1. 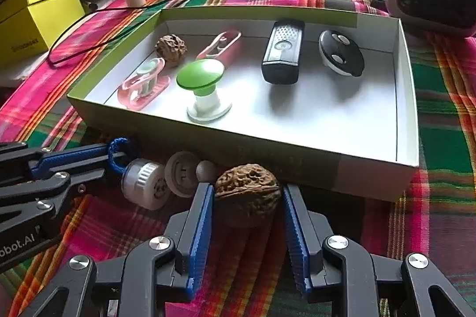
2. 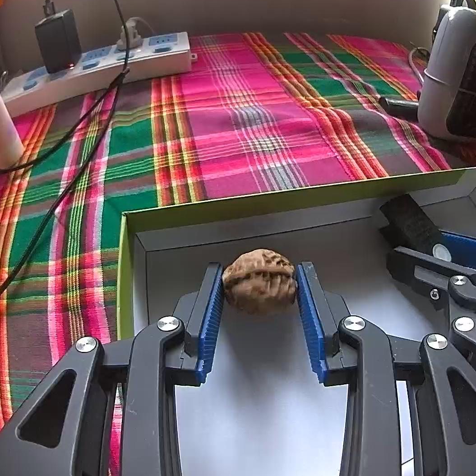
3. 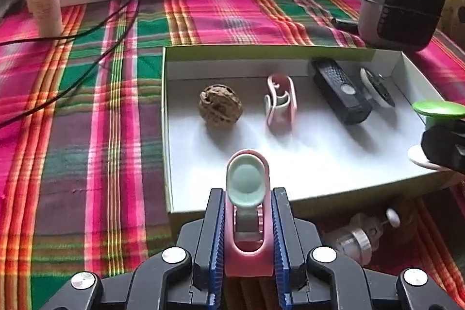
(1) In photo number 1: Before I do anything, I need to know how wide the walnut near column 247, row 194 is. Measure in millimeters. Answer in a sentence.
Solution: A grasp on the walnut near column 247, row 194 requires a jaw opening of about 28 millimeters.
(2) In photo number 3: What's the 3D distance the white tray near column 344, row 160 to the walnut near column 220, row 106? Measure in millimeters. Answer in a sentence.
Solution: Measured point to point, the white tray near column 344, row 160 and the walnut near column 220, row 106 are 100 millimeters apart.
